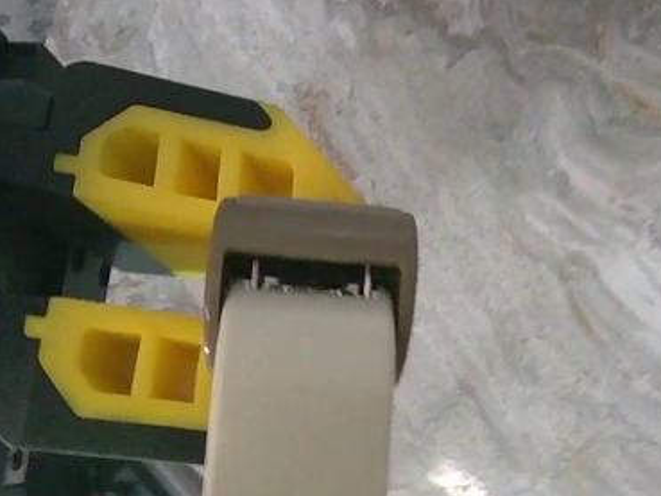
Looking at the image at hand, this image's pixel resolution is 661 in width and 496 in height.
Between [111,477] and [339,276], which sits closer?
[339,276]

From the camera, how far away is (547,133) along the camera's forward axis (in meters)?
0.29

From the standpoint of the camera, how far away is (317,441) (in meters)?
0.08

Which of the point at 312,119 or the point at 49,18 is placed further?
the point at 49,18

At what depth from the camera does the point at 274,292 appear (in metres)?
0.09

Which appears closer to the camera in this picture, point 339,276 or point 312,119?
point 339,276

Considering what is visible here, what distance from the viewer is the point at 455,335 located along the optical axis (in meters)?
0.30

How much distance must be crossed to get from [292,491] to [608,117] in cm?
23.4

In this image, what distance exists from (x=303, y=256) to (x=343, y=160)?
26.8 cm

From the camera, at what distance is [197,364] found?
124 mm

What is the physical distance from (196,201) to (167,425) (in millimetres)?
41

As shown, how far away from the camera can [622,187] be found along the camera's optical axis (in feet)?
0.86

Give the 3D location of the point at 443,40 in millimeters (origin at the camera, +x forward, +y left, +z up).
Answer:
(327, -51, 93)

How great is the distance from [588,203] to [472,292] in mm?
59

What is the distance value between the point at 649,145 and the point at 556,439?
0.11 meters

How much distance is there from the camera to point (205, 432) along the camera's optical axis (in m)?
0.12

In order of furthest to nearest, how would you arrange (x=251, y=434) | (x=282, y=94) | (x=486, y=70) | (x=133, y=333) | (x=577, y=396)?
1. (x=282, y=94)
2. (x=486, y=70)
3. (x=577, y=396)
4. (x=133, y=333)
5. (x=251, y=434)

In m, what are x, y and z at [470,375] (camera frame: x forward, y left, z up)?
(0.292, -0.059, -0.054)

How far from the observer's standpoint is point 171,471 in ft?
1.33

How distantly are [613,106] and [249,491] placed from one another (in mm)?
238

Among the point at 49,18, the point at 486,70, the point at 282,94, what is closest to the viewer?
the point at 486,70

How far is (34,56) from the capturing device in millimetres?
156

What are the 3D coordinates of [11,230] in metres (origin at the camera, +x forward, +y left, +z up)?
(0.138, 0.063, 0.003)
